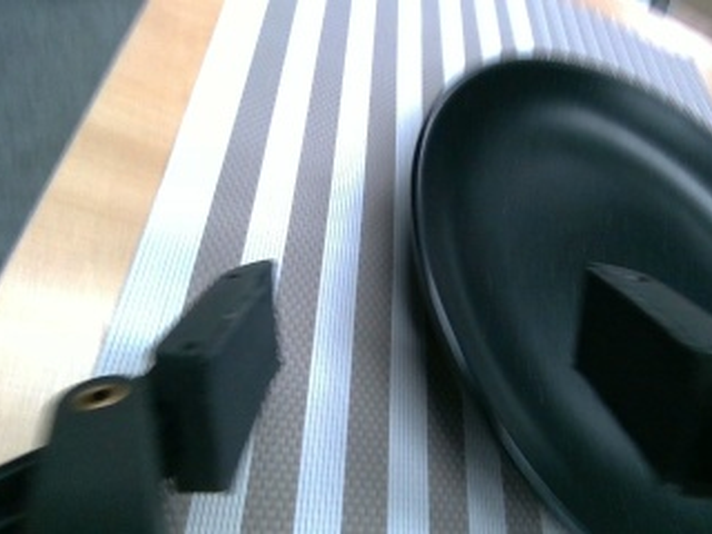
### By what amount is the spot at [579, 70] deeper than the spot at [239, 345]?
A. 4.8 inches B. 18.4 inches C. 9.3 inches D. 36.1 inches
A.

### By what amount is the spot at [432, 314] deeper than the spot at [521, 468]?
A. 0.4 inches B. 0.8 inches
B.

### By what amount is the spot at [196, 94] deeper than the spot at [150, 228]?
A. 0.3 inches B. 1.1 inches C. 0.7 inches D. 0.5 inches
B.

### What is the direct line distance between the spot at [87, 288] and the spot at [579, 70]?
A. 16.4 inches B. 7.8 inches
B.

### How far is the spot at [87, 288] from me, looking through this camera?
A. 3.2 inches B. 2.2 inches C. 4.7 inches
C.

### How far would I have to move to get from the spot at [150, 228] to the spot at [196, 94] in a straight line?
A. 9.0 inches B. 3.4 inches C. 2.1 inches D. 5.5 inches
C.

